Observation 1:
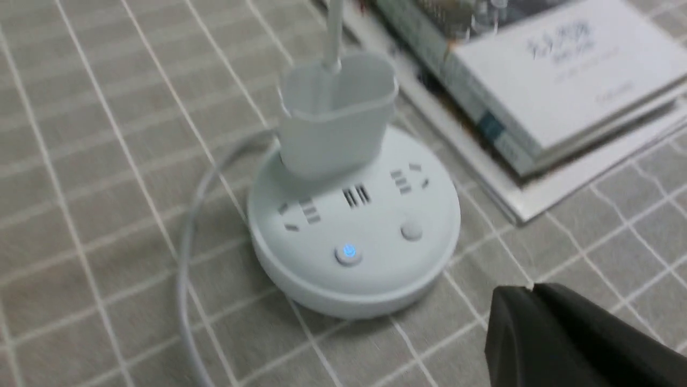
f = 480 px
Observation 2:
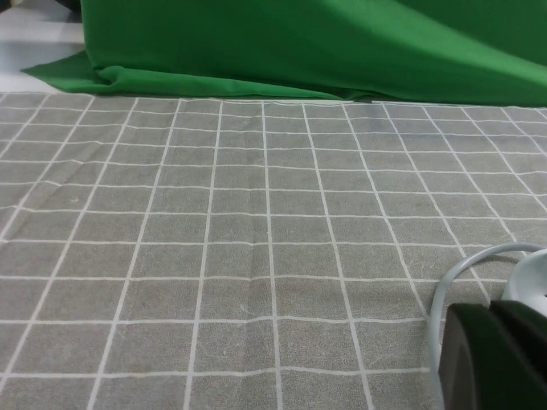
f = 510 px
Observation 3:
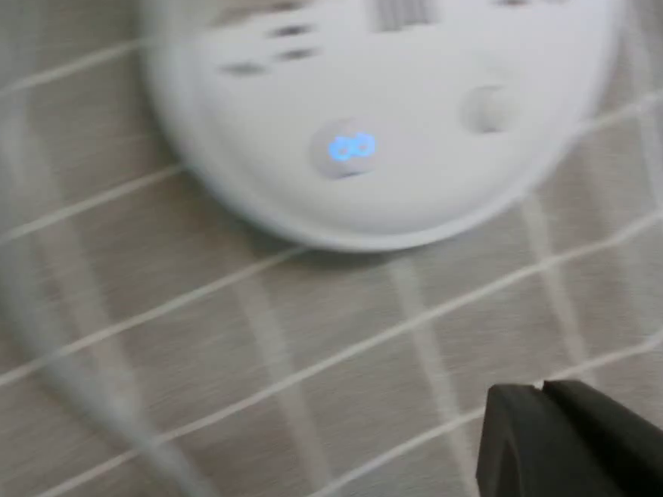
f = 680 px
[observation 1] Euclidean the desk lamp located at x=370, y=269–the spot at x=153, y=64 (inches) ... 9.8
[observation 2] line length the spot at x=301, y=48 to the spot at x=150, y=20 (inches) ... 6.6
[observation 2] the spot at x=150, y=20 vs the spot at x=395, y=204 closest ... spot at x=395, y=204
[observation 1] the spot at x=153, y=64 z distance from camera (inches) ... 15.4
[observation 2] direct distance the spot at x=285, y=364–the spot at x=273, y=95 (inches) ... 15.0
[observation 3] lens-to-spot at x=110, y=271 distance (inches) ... 8.5
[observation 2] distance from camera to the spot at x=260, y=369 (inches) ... 11.5
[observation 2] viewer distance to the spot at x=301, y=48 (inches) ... 23.0
